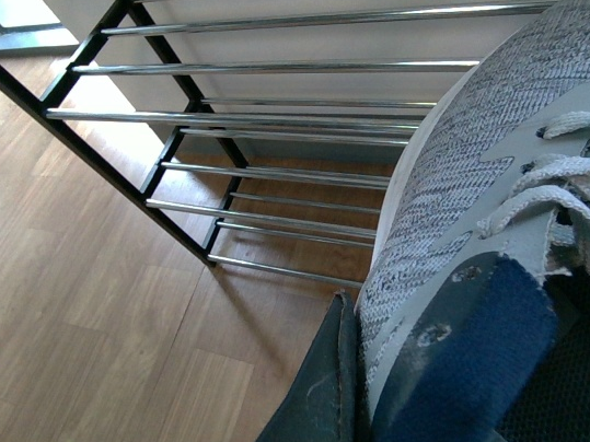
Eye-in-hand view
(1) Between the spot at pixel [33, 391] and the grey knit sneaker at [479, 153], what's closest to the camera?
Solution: grey knit sneaker at [479, 153]
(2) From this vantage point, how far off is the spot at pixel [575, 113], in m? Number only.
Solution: 0.087
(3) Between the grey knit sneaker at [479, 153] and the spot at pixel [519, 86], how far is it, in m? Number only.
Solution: 0.026
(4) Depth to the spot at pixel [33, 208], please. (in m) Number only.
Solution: 1.087
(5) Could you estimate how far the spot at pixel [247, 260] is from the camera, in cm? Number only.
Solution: 80.3
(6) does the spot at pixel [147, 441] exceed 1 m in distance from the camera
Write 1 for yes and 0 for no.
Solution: 0
